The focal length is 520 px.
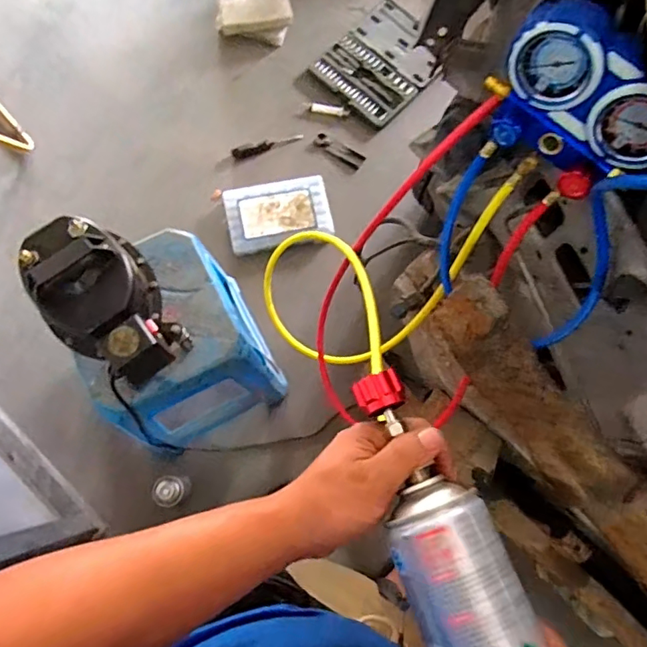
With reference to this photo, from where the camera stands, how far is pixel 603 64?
42.9 cm

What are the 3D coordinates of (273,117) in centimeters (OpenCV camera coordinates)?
(-14.9, -61.7, 157.0)

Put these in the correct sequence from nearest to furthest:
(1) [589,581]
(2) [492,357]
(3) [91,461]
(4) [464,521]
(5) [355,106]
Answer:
(4) [464,521] < (2) [492,357] < (1) [589,581] < (3) [91,461] < (5) [355,106]

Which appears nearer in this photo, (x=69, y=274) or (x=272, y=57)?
(x=69, y=274)

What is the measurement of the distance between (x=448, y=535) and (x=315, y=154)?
1409mm

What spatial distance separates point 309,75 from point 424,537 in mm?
1588

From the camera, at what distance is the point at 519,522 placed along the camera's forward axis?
2.636 ft

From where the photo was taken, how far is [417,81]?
5.315 feet

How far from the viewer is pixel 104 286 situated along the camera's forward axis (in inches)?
26.40

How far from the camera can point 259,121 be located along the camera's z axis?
1561 mm

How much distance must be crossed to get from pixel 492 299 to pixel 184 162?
46.62 inches

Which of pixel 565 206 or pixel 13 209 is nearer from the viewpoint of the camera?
pixel 565 206

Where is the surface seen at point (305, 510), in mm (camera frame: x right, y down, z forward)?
(-11, 114, 318)

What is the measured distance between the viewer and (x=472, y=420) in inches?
32.87

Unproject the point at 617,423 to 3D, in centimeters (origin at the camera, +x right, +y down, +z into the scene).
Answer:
(34.6, 11.7, 61.5)

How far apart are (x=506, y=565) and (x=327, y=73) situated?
1594 millimetres

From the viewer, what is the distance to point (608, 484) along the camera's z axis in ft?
1.777

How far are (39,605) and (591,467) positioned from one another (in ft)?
1.675

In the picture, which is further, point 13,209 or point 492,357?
point 13,209

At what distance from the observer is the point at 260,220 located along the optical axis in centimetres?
142.6

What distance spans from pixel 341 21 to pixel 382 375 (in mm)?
1652

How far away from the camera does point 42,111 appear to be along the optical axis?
1.542 m

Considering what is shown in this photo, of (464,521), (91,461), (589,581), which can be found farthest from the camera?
(91,461)
